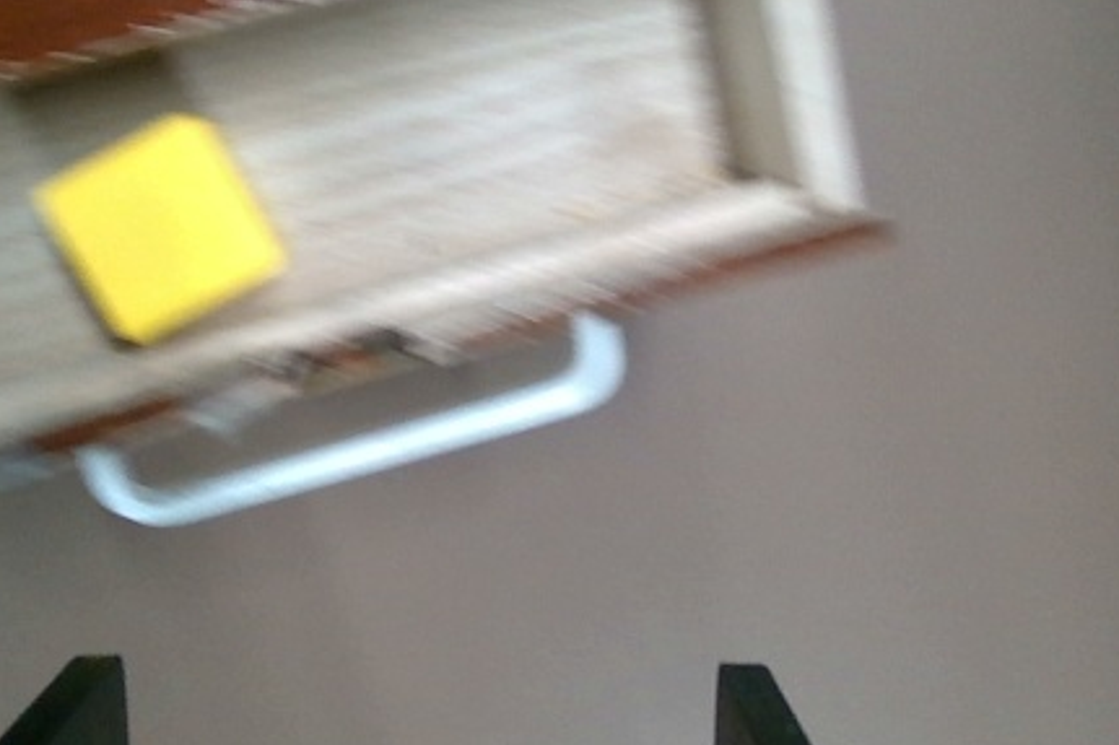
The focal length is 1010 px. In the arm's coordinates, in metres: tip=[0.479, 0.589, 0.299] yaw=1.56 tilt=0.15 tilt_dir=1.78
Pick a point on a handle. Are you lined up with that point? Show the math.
Handle: pixel (590, 377)
Going straight down, the gripper lands at: (370, 398)
Offset right in the picture ≈ 0.067 m
Offset up in the picture ≈ 0.028 m
Picture right, in the arm's axes = (cos(yaw), sin(yaw)) = (cos(1.56), sin(1.56)) = (0.011, 1.000)
Picture up, in the arm's axes = (-sin(yaw), cos(yaw)) = (-1.000, 0.011)
Move = offset right · picture right + offset up · picture up = 0.067 · (0.011, 1.000) + 0.028 · (-1.000, 0.011) = (-0.027, 0.067) m
Goal = tip + move = (0.479, 0.589) + (-0.027, 0.067) = (0.452, 0.656) m
Length of the move = √((-0.027)² + 0.067²) = 0.072 m
Lined up (within 0.02 m)? 0.072 ≥ 0.02, so no
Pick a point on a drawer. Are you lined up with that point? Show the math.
Drawer: pixel (486, 149)
Going straight down, the gripper lands at: (370, 398)
Offset right in the picture ≈ 0.037 m
Offset up in the picture ≈ 0.103 m
Picture right, in the arm's axes = (cos(yaw), sin(yaw)) = (cos(1.56), sin(1.56)) = (0.011, 1.000)
Picture up, in the arm's axes = (-sin(yaw), cos(yaw)) = (-1.000, 0.011)
Move = offset right · picture right + offset up · picture up = 0.037 · (0.011, 1.000) + 0.103 · (-1.000, 0.011) = (-0.103, 0.038) m
Goal = tip + move = (0.479, 0.589) + (-0.103, 0.038) = (0.376, 0.627) m
Length of the move = √((-0.103)² + 0.038²) = 0.110 m
Lined up (within 0.02 m)? 0.110 ≥ 0.02, so no
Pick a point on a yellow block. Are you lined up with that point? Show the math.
Yellow block: pixel (164, 234)
Going straight down, the gripper lands at: (370, 398)
Offset right in the picture ≈ -0.062 m
Offset up in the picture ≈ 0.075 m
Picture right, in the arm's axes = (cos(yaw), sin(yaw)) = (cos(1.56), sin(1.56)) = (0.011, 1.000)
Picture up, in the arm's axes = (-sin(yaw), cos(yaw)) = (-1.000, 0.011)
Move = offset right · picture right + offset up · picture up = -0.062 · (0.011, 1.000) + 0.075 · (-1.000, 0.011) = (-0.076, -0.061) m
Goal = tip + move = (0.479, 0.589) + (-0.076, -0.061) = (0.403, 0.528) m
Length of the move = √((-0.076)² + (-0.061)²) = 0.097 m
Lined up (within 0.02 m)? 0.097 ≥ 0.02, so no
